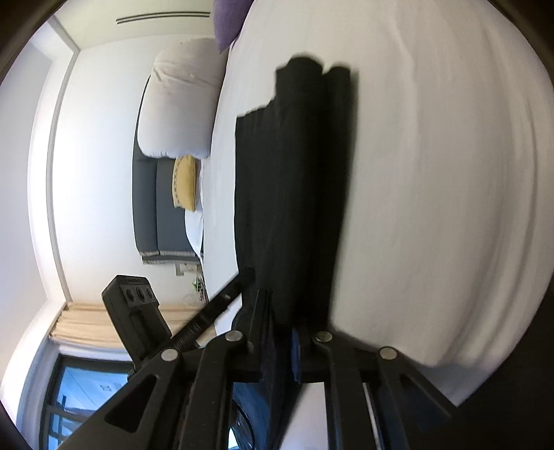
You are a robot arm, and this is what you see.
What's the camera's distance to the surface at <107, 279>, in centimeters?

around 182.6 centimeters

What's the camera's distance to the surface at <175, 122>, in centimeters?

around 70.5 centimeters

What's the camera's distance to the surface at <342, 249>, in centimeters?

around 10.0 centimeters

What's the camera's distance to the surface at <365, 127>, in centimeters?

around 7.9 centimeters

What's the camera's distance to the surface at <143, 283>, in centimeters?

around 20.2 centimeters

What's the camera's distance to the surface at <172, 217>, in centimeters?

around 181.6 centimeters

